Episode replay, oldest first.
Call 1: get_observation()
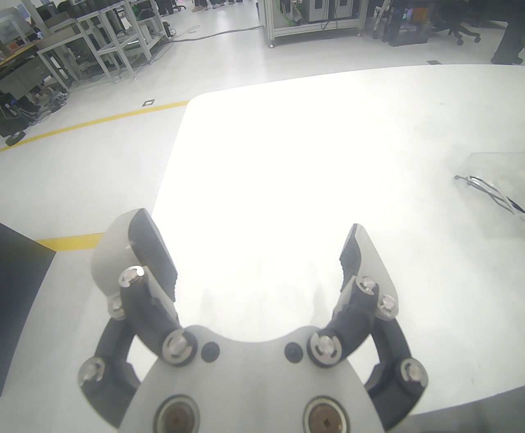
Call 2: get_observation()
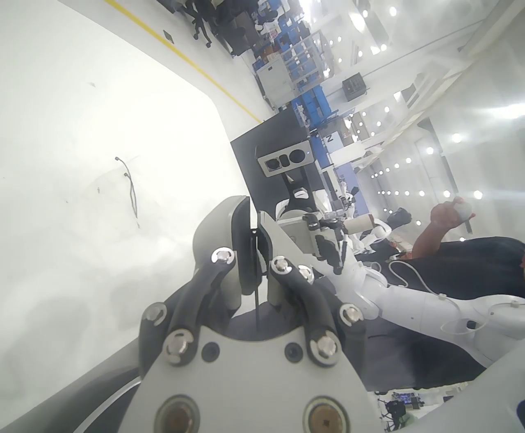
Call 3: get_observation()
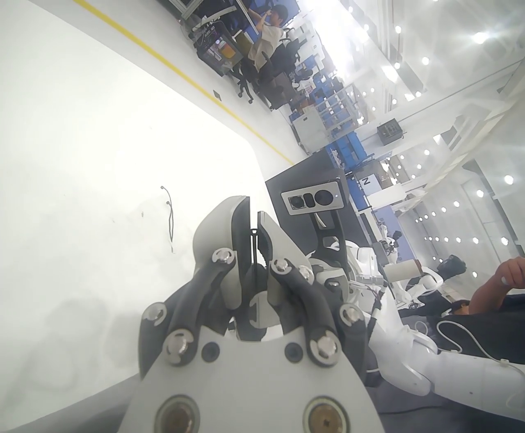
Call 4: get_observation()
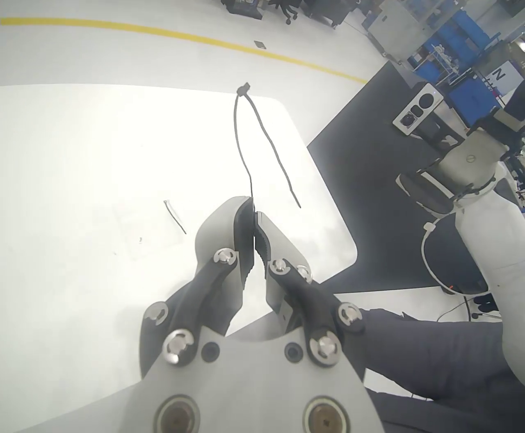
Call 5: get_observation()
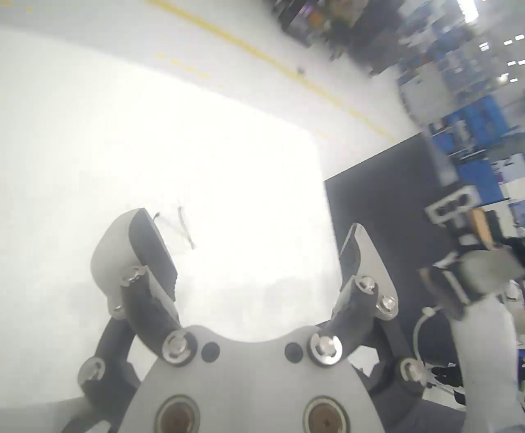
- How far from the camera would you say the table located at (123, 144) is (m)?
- 0.35 m.
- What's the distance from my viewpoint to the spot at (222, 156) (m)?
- 0.47 m.
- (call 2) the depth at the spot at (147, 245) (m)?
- 0.32 m.
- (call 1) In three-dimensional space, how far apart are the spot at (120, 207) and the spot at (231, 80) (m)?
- 1.74 m.
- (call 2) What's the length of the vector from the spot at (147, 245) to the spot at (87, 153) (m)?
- 0.16 m.
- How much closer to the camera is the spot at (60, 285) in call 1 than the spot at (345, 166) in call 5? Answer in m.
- 1.09 m.
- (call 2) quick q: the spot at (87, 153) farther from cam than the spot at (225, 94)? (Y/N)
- N.
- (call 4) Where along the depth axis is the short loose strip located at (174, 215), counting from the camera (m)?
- 0.39 m.
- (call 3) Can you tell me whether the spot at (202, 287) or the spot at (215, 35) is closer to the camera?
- The spot at (202, 287).
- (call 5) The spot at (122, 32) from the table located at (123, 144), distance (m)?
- 1.42 m.
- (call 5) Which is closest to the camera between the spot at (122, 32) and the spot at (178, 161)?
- The spot at (178, 161).
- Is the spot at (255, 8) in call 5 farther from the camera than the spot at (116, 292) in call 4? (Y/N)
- Y.
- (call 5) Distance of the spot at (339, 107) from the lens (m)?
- 2.50 m.
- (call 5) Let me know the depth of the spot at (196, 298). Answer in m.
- 0.35 m.
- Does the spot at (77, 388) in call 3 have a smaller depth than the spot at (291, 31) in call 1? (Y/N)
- Y.
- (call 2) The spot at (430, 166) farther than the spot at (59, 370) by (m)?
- 4.87 m.
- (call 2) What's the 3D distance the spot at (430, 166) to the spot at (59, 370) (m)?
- 7.12 m.
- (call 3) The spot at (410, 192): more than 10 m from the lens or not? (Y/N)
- N.
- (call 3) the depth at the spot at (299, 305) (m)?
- 0.08 m.
